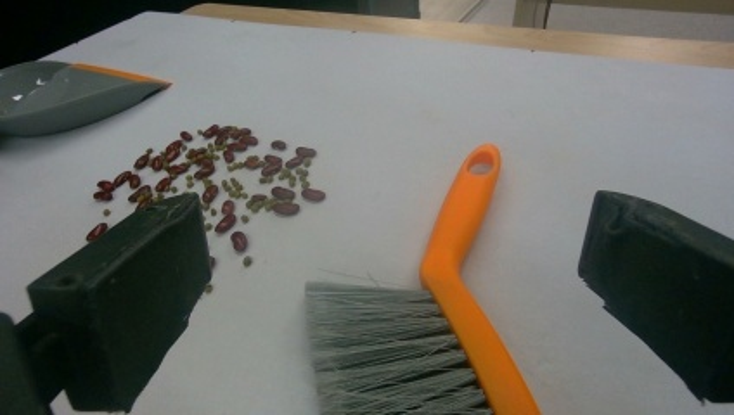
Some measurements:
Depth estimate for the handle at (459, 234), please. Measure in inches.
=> 7.8 inches
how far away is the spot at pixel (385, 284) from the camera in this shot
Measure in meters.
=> 0.198 meters
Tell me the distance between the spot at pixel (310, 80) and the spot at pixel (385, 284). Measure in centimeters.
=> 24.9 centimeters
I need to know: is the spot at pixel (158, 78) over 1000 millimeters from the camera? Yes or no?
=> no
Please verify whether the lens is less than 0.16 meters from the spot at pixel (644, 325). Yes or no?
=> yes
